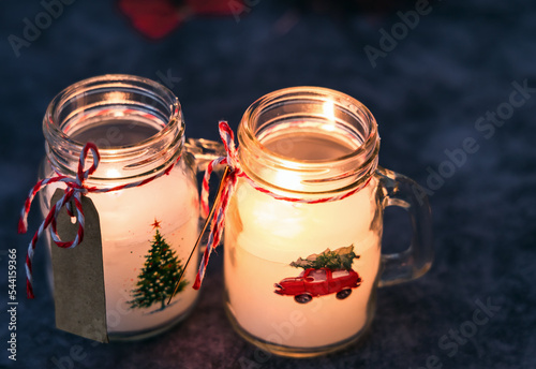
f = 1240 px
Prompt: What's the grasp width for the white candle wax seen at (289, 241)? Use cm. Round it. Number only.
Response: 6

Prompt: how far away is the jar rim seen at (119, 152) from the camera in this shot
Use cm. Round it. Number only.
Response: 45

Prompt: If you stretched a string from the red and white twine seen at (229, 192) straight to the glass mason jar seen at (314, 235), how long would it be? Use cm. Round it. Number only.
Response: 4

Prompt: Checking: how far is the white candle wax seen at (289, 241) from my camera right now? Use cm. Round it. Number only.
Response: 46

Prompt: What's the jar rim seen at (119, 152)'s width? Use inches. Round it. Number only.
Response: 2

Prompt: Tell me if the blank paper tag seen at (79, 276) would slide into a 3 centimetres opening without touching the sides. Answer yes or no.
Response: yes

